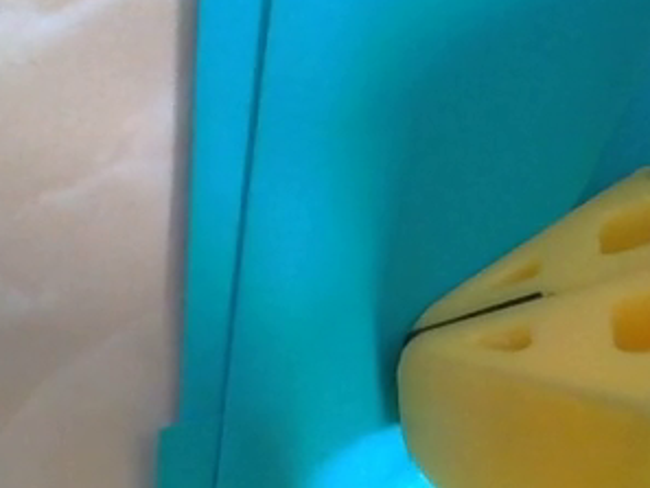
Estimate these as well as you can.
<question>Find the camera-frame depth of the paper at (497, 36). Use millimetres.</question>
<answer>96 mm</answer>
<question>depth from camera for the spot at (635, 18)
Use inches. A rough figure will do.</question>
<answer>4 in</answer>
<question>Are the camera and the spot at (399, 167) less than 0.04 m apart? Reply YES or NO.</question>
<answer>NO</answer>
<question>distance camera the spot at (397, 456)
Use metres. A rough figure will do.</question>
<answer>0.10 m</answer>
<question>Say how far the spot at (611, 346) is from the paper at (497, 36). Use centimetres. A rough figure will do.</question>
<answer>4 cm</answer>
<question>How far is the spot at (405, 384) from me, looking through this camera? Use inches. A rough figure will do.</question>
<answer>4 in</answer>
